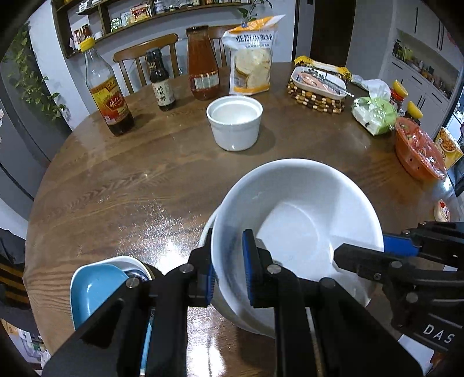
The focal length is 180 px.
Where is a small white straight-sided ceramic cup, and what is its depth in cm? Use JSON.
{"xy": [234, 126], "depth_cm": 23.1}
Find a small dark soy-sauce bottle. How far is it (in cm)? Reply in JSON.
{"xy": [161, 81], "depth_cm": 31.1}
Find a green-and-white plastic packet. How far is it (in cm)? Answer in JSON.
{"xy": [374, 114], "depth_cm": 27.8}
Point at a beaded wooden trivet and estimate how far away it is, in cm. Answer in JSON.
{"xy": [317, 97], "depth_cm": 34.1}
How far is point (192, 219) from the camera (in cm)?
22.3
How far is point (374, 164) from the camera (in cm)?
26.0
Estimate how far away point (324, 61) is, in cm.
227.5
